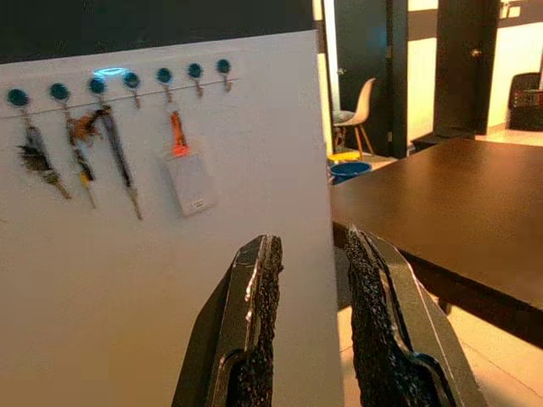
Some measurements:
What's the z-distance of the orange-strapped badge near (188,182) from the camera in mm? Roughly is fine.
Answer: 488 mm
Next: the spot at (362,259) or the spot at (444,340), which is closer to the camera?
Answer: the spot at (444,340)
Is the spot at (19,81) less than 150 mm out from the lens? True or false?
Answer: false
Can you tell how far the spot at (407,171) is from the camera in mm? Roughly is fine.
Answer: 898 mm
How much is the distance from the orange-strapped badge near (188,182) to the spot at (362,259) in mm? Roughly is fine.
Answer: 421 mm
